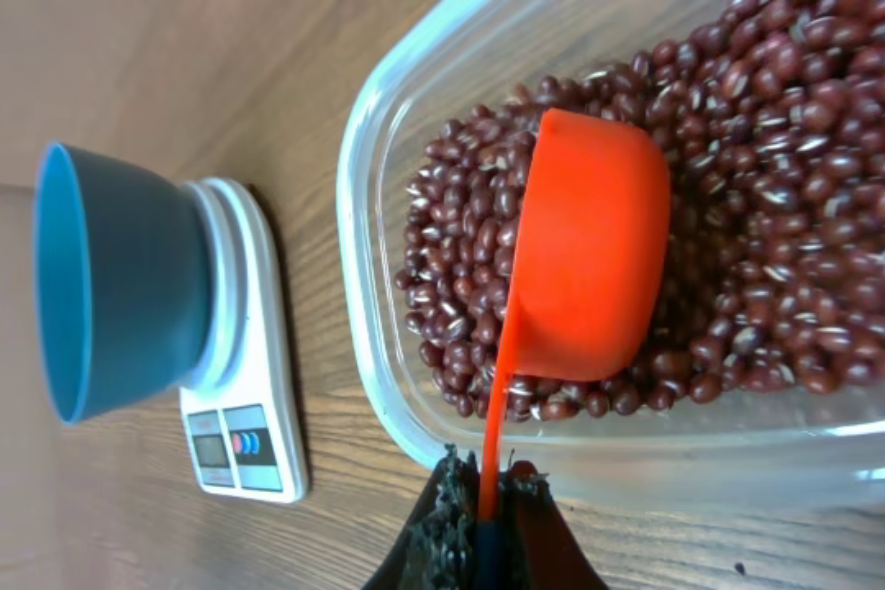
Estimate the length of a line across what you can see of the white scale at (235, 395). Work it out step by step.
True span ≈ 21.1 cm
Edges: (206, 179), (252, 498)
Span in pixels = √((252 - 206)² + (498 - 179)²) = 322 px
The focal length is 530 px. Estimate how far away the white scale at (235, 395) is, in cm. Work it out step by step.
Depth = focal length × true span / span in pixels = 530 × 21.1 / 322 = 34.7 cm
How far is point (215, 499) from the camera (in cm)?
42.7
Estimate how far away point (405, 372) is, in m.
0.15
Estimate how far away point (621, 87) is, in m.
0.14
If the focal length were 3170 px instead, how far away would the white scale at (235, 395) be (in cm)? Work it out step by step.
Depth = focal length × true span / span in pixels = 3170 × 21.1 / 322 = 207.7 cm
